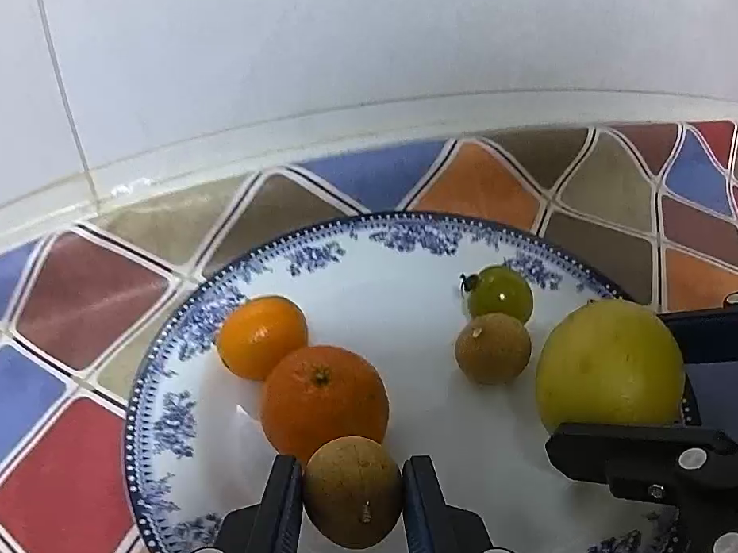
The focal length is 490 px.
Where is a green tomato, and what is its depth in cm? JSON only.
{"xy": [501, 293], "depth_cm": 19.2}
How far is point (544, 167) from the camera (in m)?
0.272
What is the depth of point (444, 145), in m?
0.251
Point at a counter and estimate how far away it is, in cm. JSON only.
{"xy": [40, 411], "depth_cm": 18.7}
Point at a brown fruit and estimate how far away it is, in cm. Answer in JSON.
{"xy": [355, 492], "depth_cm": 11.0}
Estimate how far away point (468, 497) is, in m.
0.153
